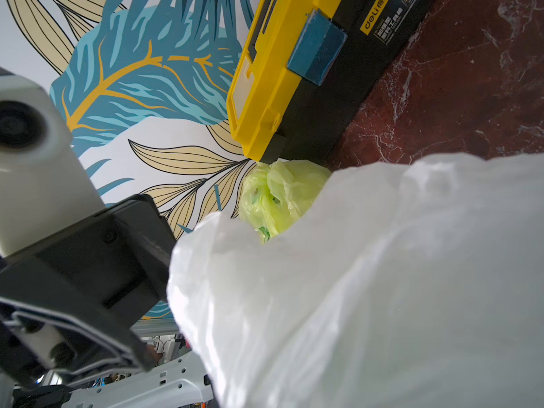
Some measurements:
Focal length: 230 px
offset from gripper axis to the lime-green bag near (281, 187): 0.6 cm left / 4.8 cm down
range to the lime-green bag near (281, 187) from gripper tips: 25.4 cm
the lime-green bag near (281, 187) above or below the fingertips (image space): above
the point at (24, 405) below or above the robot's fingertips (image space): below
